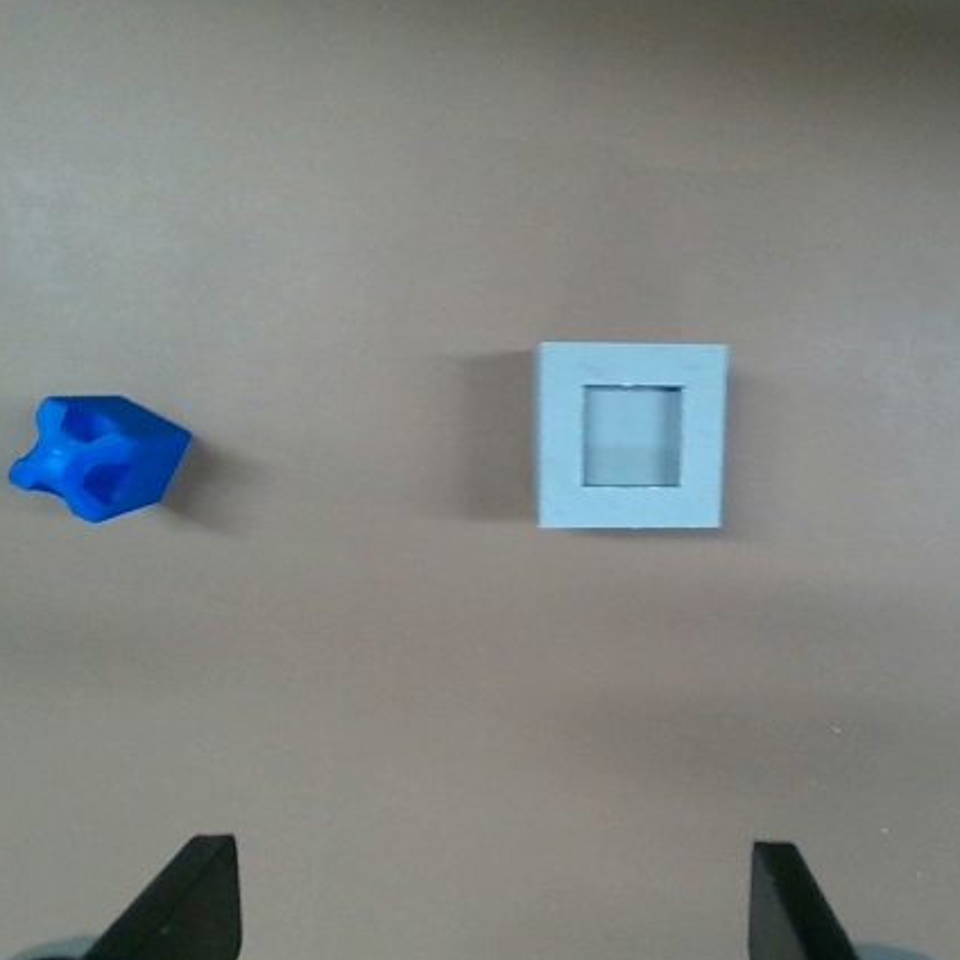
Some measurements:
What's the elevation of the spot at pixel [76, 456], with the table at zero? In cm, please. 9.4 centimetres
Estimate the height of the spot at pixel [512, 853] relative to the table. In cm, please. 0.0 centimetres
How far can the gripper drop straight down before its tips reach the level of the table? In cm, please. 36.0 centimetres
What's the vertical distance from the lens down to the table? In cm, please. 50.4 centimetres
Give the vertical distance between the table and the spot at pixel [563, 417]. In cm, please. 7.8 centimetres
